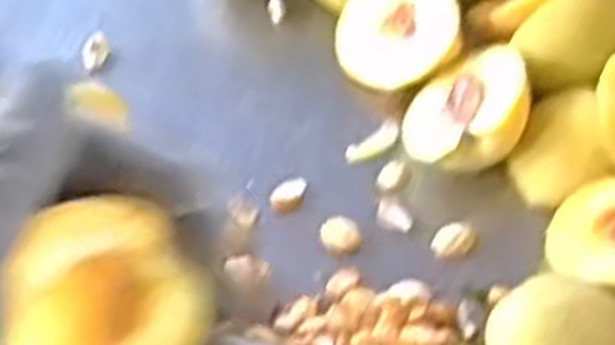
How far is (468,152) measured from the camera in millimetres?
474

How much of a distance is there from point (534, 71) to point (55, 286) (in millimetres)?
260

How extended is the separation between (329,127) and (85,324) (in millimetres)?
236

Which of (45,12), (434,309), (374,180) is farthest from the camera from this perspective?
(45,12)

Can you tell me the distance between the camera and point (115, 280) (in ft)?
0.993

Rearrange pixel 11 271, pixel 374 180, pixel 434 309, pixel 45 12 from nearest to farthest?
pixel 11 271 → pixel 434 309 → pixel 374 180 → pixel 45 12

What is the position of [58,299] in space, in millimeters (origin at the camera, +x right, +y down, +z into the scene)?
(-66, 33, 294)

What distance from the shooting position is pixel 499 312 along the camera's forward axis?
1.394 feet

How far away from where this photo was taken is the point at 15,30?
1.821 ft

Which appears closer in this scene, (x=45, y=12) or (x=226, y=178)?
(x=226, y=178)

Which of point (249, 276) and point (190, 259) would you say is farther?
point (249, 276)

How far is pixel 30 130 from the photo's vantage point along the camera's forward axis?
287 millimetres

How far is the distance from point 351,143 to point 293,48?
0.064m

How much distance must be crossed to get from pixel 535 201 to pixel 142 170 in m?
0.227

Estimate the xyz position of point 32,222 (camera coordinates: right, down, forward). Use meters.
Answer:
(-0.071, 0.013, 0.288)

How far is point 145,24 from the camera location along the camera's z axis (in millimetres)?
554

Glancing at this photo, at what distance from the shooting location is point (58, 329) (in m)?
0.296

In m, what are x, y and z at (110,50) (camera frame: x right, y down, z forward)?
(-0.095, -0.059, 0.541)

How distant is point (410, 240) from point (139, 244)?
7.61 inches

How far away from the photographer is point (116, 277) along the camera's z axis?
0.303m

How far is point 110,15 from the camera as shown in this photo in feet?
1.830

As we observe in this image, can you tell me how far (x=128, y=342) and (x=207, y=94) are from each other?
0.775 feet

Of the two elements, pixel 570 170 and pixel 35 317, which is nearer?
pixel 35 317
